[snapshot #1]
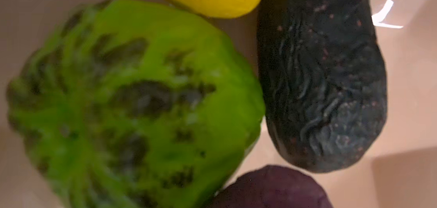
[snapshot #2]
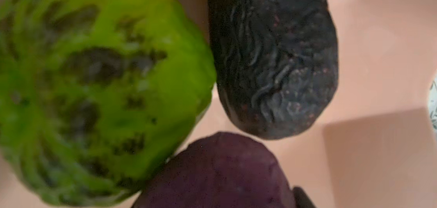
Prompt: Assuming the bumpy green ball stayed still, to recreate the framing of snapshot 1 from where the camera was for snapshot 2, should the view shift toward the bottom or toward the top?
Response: Toward the top.

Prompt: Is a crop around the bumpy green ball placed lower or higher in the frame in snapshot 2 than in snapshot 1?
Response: Higher.

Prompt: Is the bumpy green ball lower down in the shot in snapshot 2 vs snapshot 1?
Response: No.

